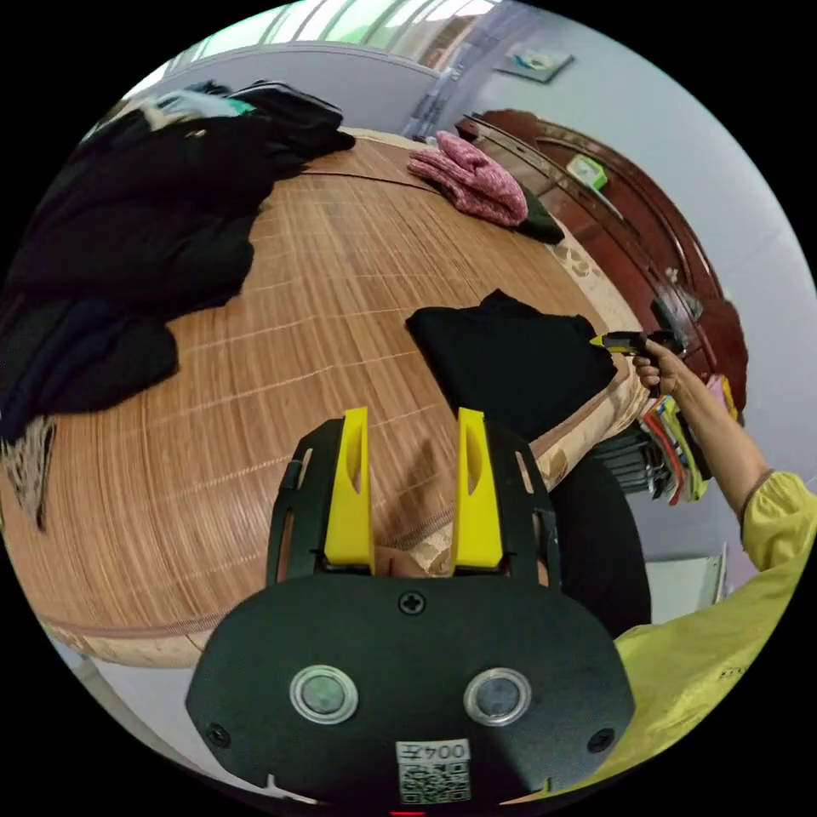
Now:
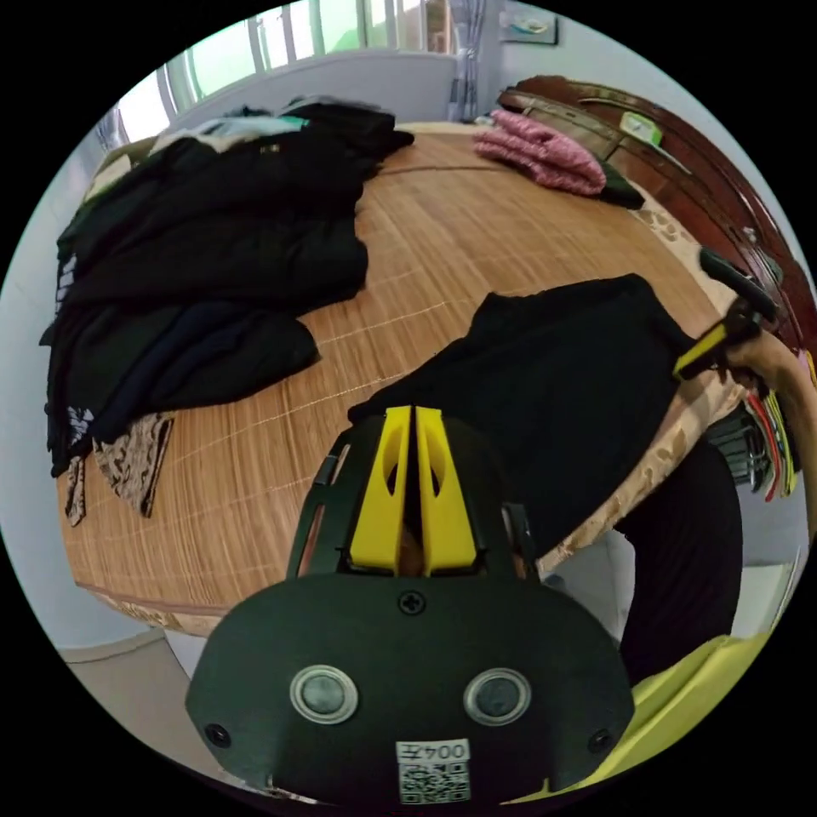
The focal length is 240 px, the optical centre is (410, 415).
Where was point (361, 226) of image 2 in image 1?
[258, 227]
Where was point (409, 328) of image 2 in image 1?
[271, 343]
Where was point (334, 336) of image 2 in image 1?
[197, 346]
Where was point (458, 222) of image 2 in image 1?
[356, 234]
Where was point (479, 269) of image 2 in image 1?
[360, 285]
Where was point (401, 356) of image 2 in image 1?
[256, 371]
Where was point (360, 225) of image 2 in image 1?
[258, 225]
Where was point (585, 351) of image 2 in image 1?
[455, 376]
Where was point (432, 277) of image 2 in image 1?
[309, 289]
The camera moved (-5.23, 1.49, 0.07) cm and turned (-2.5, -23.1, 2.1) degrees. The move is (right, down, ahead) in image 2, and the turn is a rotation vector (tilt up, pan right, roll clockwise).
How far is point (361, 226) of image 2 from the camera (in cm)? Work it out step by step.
In image 1: (258, 227)
Lens distortion: too large to triangulate
Estimated depth ≈ 34.4 cm
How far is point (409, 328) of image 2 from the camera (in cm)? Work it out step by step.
In image 1: (271, 343)
Lens distortion: too large to triangulate
Estimated depth ≈ 27.0 cm
